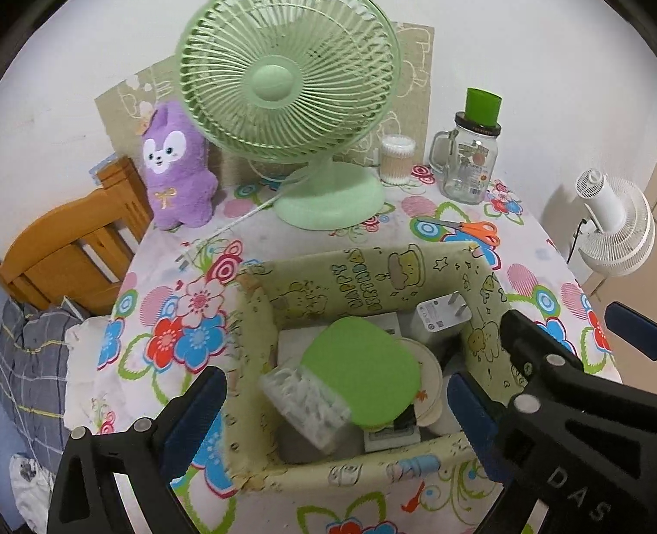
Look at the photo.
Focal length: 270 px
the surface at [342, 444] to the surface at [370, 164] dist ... 453mm
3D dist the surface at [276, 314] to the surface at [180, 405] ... 164mm
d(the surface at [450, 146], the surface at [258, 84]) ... 298mm
